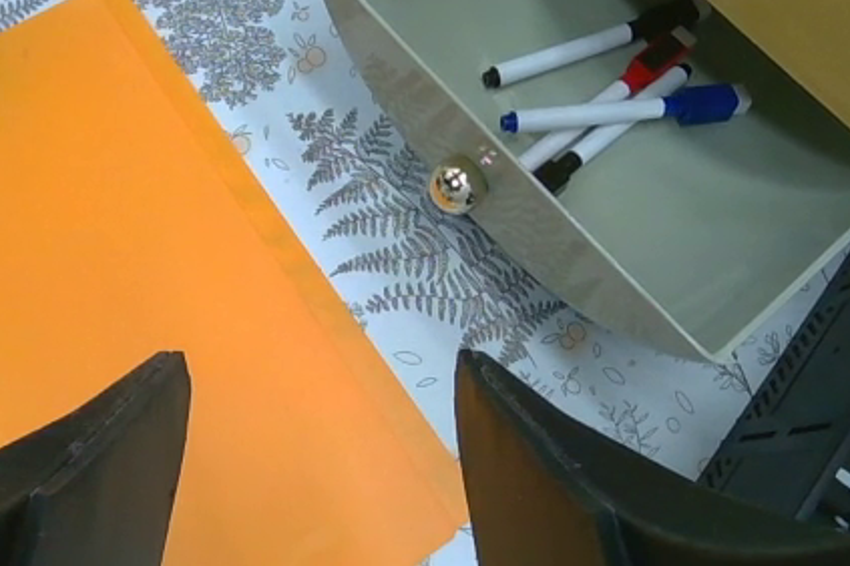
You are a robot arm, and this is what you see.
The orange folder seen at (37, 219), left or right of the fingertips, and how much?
131 mm left

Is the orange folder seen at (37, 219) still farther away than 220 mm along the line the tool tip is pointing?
no

